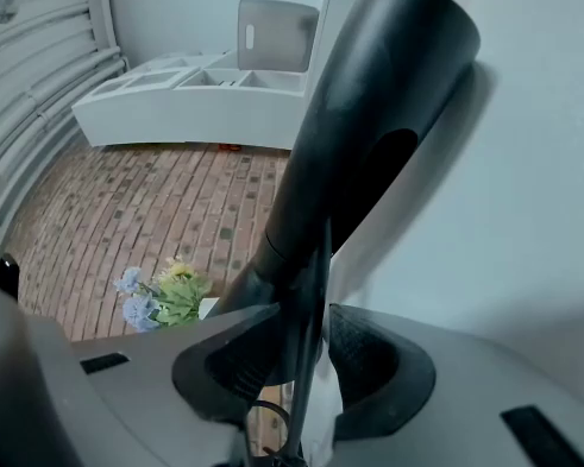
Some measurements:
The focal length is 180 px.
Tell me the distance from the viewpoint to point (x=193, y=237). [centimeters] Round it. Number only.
56

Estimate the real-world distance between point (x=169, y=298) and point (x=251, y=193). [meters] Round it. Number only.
0.47

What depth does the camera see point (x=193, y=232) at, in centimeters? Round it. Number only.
57

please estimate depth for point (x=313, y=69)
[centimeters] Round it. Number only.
44

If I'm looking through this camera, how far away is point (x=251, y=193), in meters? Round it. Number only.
0.67

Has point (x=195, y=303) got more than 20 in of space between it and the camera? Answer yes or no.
No

